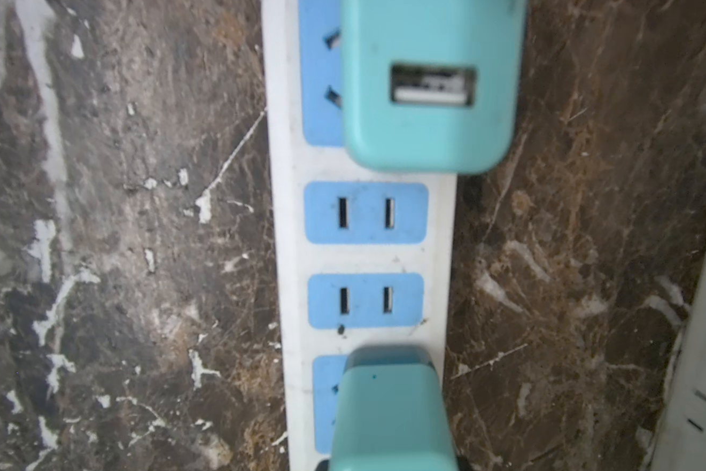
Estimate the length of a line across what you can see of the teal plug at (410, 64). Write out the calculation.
Actual size: about 2.5 cm
Edges: (342, 64), (520, 64)
Apparent size = 520 - 342 = 178 px
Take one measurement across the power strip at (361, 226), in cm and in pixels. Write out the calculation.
Actual size: about 5.0 cm
Edges: (275, 232), (453, 221)
Apparent size = sqrt((453 - 275)^2 + (232 - 221)^2) = 178 px
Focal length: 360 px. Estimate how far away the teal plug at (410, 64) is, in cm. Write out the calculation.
Depth = focal length * actual size / apparent size = 360 * 2.5 / 178 = 5.1 cm
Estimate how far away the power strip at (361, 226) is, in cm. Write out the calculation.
Depth = focal length * actual size / apparent size = 360 * 5.0 / 178 = 10.1 cm
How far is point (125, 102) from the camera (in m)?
0.110
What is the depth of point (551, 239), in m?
0.138
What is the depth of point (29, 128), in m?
0.109
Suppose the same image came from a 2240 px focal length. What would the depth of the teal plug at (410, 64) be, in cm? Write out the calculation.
Depth = focal length * actual size / apparent size = 2240 * 2.5 / 178 = 31.5 cm
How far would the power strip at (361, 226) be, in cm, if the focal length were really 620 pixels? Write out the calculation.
Depth = focal length * actual size / apparent size = 620 * 5.0 / 178 = 17.4 cm
